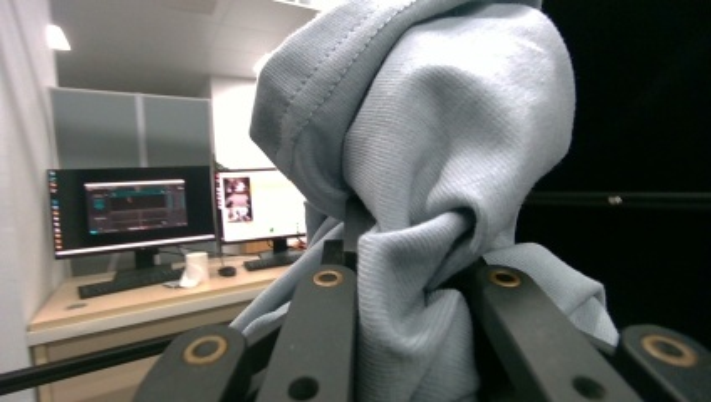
[request] What's the camera depth reading for the spot at (441, 320) (meters)?
[reply] 0.07 m.
[request] What's the camera depth reading for the spot at (190, 124) (meters)?
[reply] 1.97 m.
[request] What's the camera depth reading for the spot at (282, 235) (meters)?
[reply] 1.84 m.
[request] What's the camera depth reading for the spot at (426, 180) (meters)?
[reply] 0.08 m.
[request] What's the camera depth reading for the spot at (223, 153) (meters)?
[reply] 2.81 m.
[request] What's the camera depth reading for the spot at (279, 153) (meters)?
[reply] 0.10 m.
